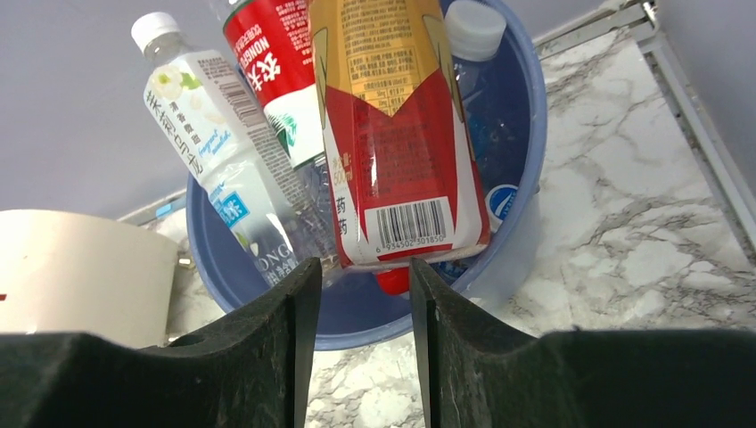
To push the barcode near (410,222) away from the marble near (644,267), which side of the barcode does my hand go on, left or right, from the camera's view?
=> right
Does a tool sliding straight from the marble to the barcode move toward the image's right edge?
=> no
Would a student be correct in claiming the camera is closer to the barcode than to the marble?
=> yes
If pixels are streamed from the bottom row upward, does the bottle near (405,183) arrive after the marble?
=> yes
